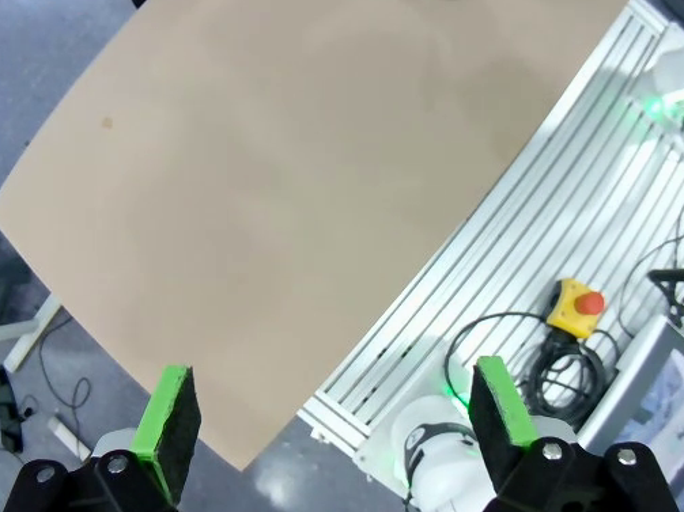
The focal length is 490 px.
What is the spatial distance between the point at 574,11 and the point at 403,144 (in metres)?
0.372

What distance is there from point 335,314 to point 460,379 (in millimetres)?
273

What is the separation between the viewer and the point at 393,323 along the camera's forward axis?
800 mm

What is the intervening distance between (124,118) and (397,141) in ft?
1.345

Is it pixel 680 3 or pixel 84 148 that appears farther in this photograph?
pixel 680 3

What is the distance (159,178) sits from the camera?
2.215ft

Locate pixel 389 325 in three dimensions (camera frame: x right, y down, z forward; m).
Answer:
(0.078, 0.114, 0.801)

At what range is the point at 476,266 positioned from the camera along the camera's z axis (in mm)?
797

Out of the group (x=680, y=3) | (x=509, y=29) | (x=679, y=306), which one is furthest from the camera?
(x=680, y=3)

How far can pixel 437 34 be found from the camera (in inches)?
26.19

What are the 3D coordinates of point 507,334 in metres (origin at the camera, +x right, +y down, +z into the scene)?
(0.279, 0.134, 0.794)

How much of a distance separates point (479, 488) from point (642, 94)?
0.753 meters

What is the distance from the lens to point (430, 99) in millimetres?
665

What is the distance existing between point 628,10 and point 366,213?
0.712 meters

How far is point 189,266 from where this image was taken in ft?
2.207

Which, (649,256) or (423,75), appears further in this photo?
(649,256)

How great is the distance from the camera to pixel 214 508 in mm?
1558

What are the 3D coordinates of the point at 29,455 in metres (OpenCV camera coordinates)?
(-1.239, 0.810, 1.575)

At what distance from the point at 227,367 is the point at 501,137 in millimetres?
503

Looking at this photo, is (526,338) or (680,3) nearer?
(526,338)

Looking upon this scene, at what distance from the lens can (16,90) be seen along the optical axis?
160.9cm

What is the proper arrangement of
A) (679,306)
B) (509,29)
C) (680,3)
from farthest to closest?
(680,3) > (679,306) > (509,29)

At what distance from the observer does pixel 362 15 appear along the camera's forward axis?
669 mm
